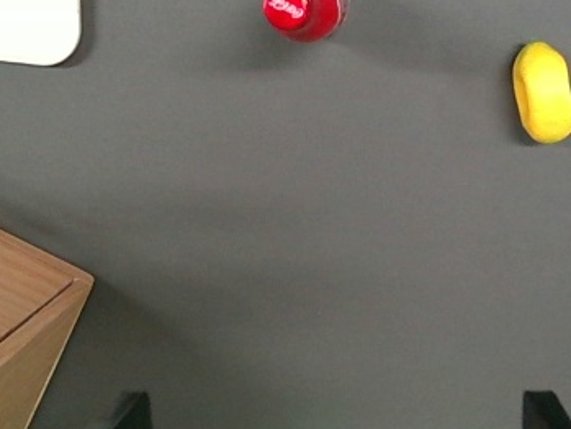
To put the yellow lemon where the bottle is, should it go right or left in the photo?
left

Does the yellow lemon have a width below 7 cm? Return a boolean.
True

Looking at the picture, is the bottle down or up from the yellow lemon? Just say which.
up

